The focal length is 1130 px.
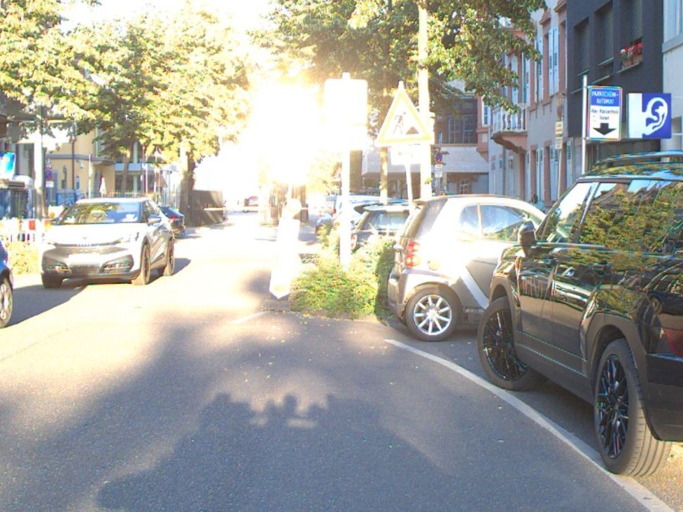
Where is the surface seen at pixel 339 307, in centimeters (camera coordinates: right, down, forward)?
(-1, 65, 1535)

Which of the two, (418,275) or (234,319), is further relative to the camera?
(234,319)

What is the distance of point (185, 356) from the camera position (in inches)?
438

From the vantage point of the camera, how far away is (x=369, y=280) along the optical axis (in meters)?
15.3

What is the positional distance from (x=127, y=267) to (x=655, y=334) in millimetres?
15941

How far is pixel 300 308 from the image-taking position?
16.2m

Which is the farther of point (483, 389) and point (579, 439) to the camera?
point (483, 389)

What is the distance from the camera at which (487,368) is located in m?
10.1

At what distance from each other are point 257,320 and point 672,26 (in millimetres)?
11637

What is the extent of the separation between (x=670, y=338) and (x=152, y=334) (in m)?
8.42

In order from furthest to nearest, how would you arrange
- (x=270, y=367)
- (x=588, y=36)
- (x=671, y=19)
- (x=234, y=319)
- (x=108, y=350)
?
(x=588, y=36), (x=671, y=19), (x=234, y=319), (x=108, y=350), (x=270, y=367)

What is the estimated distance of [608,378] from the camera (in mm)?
6588

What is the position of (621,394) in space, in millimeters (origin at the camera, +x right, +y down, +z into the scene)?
(1613, 763, 6476)

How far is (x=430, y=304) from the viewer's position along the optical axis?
512 inches

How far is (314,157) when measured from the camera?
1664cm

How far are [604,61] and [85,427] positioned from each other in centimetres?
2202

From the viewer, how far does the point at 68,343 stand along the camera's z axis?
12.3 meters

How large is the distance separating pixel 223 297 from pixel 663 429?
13.3 m

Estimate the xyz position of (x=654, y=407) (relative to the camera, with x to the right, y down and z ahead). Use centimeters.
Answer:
(166, 77, 592)

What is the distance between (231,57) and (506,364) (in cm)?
6026

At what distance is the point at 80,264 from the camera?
20.6 meters

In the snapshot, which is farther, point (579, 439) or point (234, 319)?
point (234, 319)

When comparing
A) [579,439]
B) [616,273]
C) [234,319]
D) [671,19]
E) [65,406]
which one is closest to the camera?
[616,273]
